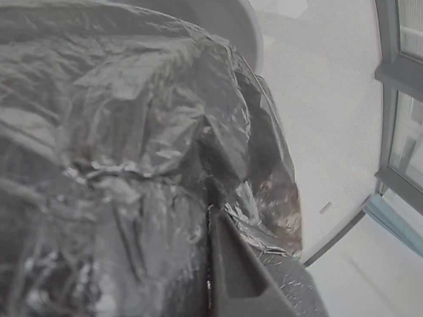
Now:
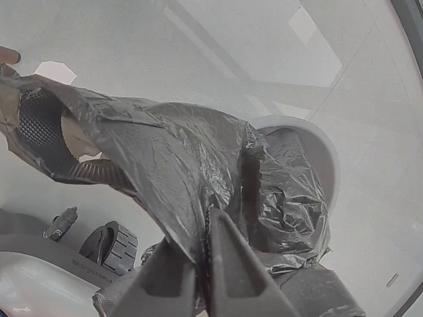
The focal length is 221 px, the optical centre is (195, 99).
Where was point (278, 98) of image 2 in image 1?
hidden
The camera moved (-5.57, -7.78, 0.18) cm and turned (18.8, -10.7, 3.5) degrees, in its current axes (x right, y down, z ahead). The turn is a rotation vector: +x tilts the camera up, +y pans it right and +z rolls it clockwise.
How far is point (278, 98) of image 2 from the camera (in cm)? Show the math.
In image 1: hidden, so can't triangulate
Estimated depth: about 48.6 cm
